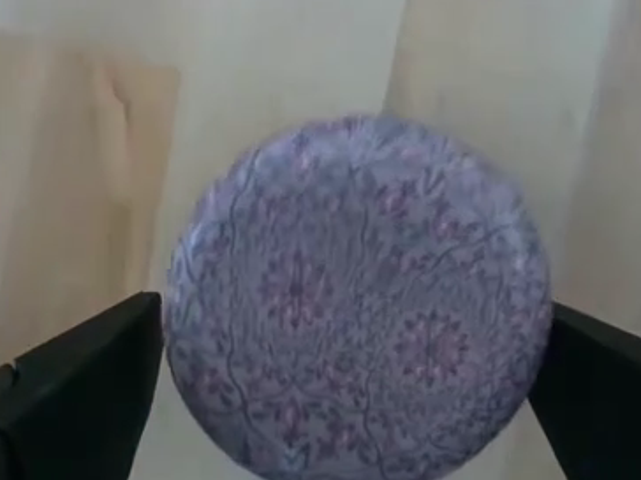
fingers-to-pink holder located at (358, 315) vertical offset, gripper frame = up by 1.2cm
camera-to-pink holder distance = 8.6cm
